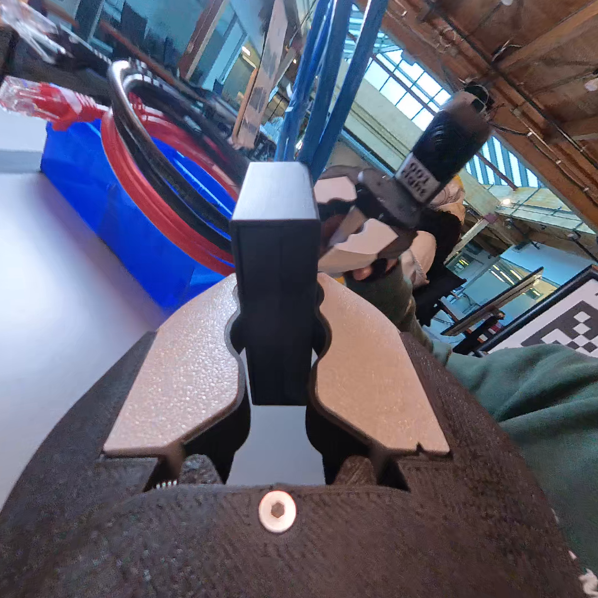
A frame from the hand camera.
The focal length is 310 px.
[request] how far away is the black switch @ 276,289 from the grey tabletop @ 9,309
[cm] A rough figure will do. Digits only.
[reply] 25
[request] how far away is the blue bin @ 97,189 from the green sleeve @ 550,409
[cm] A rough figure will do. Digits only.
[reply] 56
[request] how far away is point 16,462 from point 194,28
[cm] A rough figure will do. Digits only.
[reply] 613
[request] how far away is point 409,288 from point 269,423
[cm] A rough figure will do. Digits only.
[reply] 23
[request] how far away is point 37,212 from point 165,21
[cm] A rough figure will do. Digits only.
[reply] 576
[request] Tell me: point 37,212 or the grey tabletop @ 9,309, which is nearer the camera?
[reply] grey tabletop @ 9,309
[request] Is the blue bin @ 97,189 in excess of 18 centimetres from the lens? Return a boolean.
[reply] true
